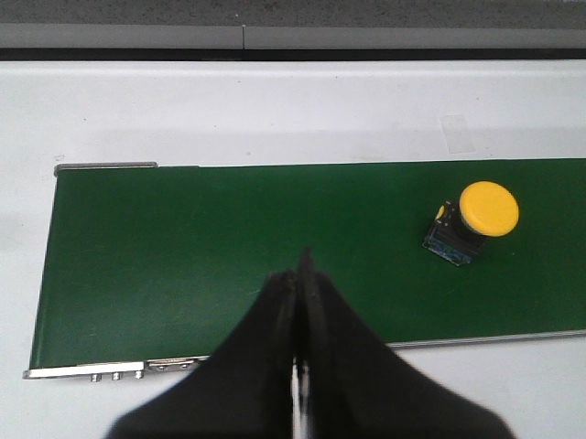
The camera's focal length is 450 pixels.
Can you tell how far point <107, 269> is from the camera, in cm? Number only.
33.0

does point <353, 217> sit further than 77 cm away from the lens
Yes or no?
No.

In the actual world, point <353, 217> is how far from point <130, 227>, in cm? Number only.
17.5

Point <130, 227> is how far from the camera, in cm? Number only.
34.5

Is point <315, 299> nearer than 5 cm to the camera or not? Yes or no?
No.

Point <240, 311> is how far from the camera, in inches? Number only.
12.9

